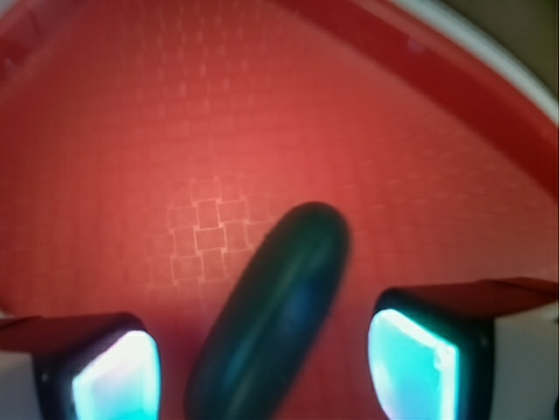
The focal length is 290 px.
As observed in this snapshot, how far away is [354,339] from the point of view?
0.313ft

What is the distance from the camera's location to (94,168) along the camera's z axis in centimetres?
10.2

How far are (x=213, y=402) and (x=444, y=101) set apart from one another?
133 millimetres

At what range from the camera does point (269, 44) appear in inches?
4.53

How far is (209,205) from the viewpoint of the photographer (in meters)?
0.102

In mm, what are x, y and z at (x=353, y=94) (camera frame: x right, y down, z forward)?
(35, -48, 113)

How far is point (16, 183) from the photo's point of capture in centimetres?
9.9

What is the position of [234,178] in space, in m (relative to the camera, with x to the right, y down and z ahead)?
(-0.011, -0.013, 0.104)

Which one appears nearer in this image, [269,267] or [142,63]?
[269,267]

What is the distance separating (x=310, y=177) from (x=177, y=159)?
4.9 cm

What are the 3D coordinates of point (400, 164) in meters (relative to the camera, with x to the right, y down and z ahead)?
(0.051, -0.019, 0.109)

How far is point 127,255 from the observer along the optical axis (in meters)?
0.097

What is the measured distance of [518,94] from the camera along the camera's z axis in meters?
0.097

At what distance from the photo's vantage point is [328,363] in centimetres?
9.4

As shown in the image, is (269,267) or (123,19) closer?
(269,267)

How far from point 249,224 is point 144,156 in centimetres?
4.6

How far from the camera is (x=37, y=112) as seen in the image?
0.104m

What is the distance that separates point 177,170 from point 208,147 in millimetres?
14

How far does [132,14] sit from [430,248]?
0.150 m

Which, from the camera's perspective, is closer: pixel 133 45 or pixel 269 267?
pixel 269 267

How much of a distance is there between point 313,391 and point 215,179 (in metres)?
0.079
